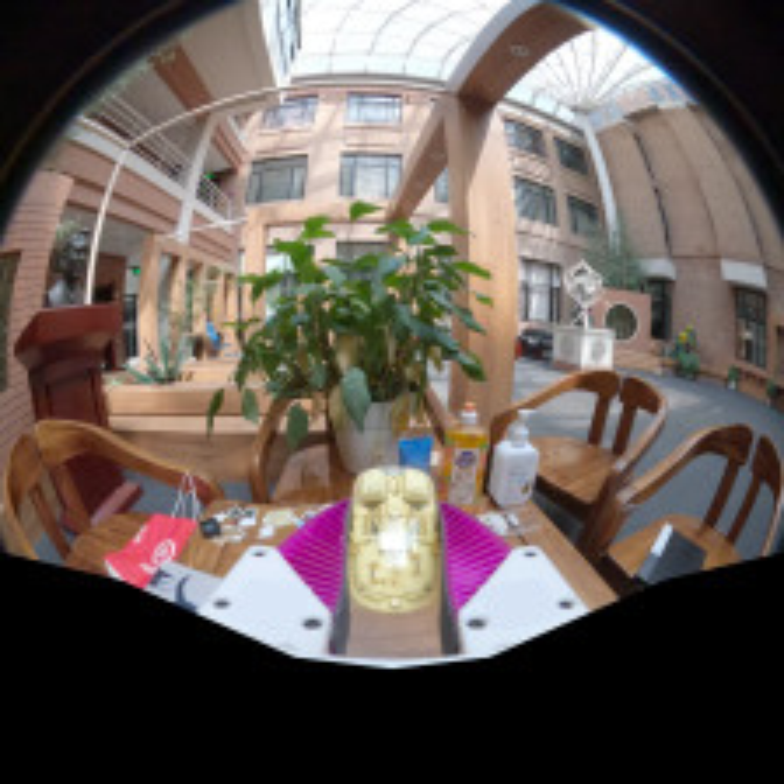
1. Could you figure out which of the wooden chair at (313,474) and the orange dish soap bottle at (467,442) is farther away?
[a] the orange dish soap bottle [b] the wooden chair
b
